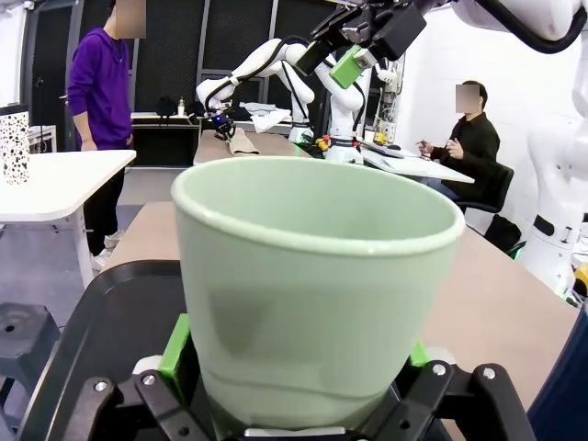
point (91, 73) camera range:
132.9 cm
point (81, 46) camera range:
126.4 cm
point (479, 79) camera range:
288.7 cm
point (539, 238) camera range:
54.1 cm
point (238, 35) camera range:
368.8 cm
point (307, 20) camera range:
375.3 cm
